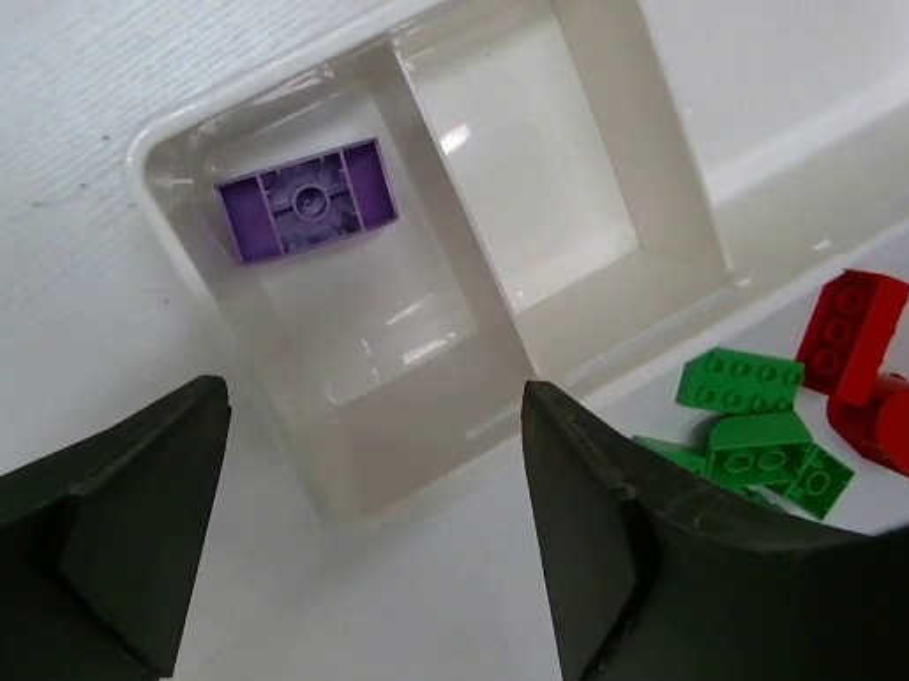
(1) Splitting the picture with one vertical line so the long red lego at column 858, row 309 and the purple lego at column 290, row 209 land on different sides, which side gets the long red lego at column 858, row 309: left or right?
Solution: Right.
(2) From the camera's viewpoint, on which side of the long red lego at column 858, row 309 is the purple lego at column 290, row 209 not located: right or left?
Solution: Right.
